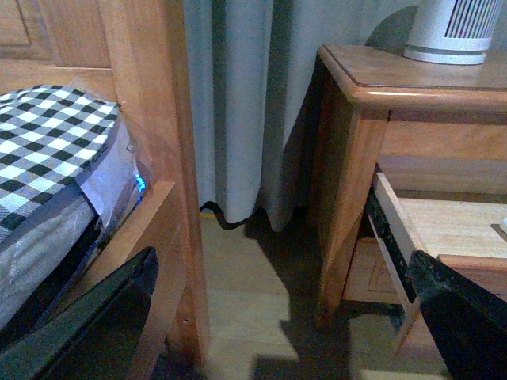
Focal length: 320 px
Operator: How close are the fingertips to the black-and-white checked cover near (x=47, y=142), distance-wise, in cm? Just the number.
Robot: 22.7
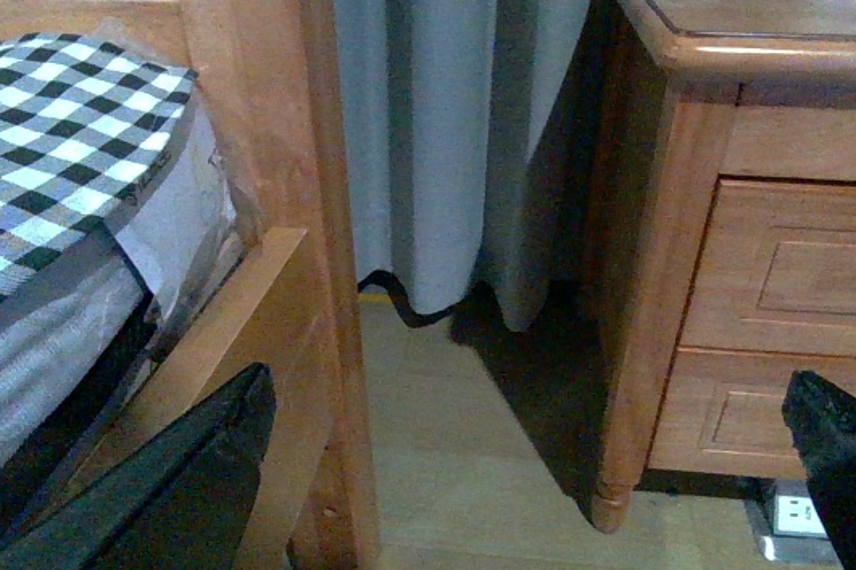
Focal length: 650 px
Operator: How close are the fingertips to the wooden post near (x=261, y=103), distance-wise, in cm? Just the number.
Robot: 26.8
